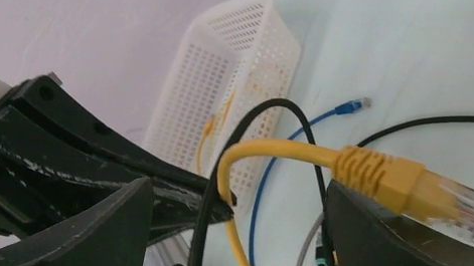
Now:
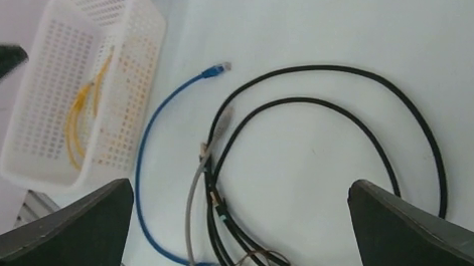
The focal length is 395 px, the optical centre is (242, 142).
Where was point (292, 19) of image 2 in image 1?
[456, 48]
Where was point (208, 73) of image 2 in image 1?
[343, 109]
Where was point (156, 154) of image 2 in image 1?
[275, 194]
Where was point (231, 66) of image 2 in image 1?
[371, 103]
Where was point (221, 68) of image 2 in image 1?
[359, 104]
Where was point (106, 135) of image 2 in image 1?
hidden
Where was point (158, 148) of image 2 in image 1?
[278, 187]
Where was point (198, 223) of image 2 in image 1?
out of view
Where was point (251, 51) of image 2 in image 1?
[397, 86]
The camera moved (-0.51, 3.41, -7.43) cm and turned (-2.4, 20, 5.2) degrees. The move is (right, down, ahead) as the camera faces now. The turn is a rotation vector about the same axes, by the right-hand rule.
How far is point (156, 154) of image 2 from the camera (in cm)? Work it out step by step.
In image 1: (275, 194)
Lens distortion: small
Corrected for the turn = (275, 194) rotated by (2.4, -20, -5.2) degrees = (139, 182)
Parallax in y = 182 - 154 = 28 px
Pixels from centre = 182 - 142 = 40 px
Depth = (focal length × move down - pixels from centre × move ahead) / parallax = (395 × 3.41 - 40 × (-7.43)) / 28 = (1346.95 - (-297.2)) / 28 = 1644.15 / 28 = 58.7 cm
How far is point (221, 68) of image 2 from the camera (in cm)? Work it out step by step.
In image 1: (359, 104)
Lens distortion: small
Corrected for the turn = (359, 104) rotated by (2.4, -20, -5.2) degrees = (214, 85)
Parallax in y = 85 - 68 = 17 px
Pixels from centre = 85 - 142 = -57 px
Depth = (focal length × move down - pixels from centre × move ahead) / parallax = (395 × 3.41 - (-57) × (-7.43)) / 17 = (1346.95 - 423.51) / 17 = 923.44 / 17 = 54.3 cm
